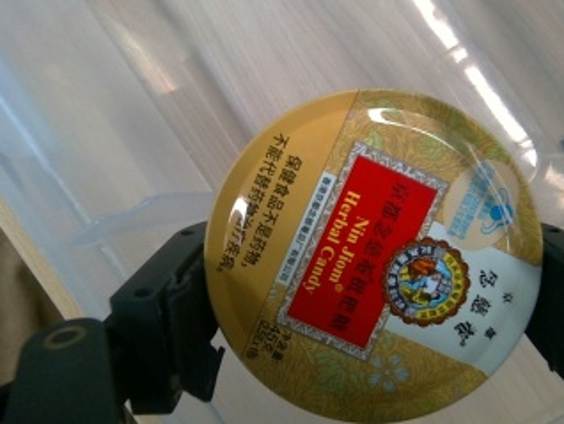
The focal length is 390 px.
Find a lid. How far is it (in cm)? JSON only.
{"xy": [375, 243], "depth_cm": 7.3}
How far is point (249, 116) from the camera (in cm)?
17.8
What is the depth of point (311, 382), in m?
0.07
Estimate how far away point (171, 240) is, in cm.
8.5
